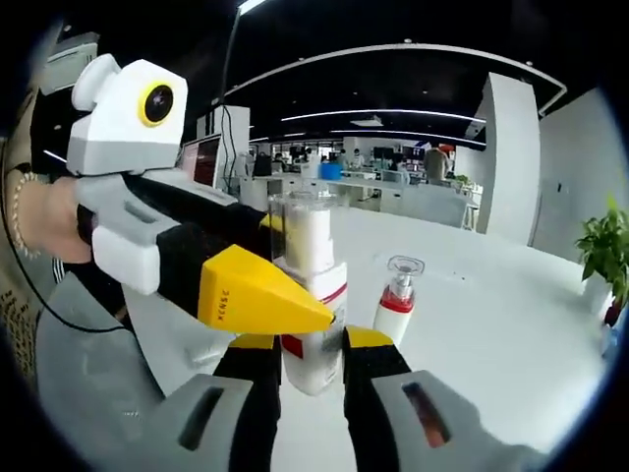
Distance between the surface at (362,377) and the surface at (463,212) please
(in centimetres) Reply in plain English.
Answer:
That's roughly 121.8 cm.
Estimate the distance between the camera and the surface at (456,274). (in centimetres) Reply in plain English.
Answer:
46.5 cm or so.
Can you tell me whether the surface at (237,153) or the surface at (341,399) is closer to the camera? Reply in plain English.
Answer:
The surface at (341,399) is in front.
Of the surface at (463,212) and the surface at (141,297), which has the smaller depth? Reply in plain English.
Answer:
Should be the surface at (141,297).
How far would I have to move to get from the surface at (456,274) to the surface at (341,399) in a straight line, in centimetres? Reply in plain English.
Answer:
Around 46.2 cm.
